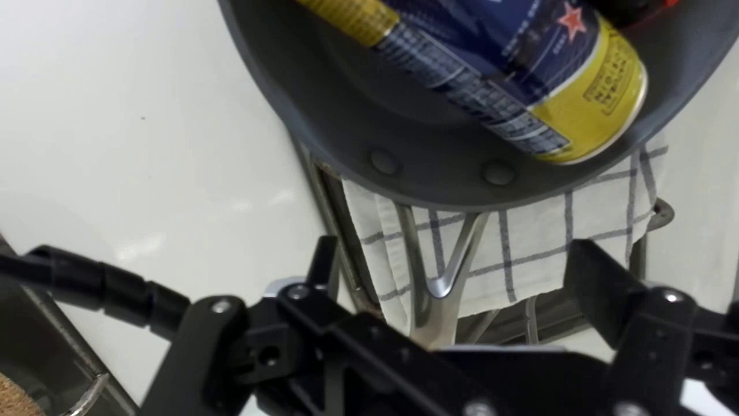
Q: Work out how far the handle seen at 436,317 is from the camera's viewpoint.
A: roughly 18.8 centimetres
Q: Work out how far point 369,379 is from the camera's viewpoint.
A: roughly 8.4 centimetres
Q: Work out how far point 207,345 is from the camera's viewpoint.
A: roughly 9.0 centimetres
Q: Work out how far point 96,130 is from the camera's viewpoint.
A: roughly 21.9 centimetres
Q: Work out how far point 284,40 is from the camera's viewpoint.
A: roughly 16.1 centimetres
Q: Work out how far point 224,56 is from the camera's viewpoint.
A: roughly 21.5 centimetres
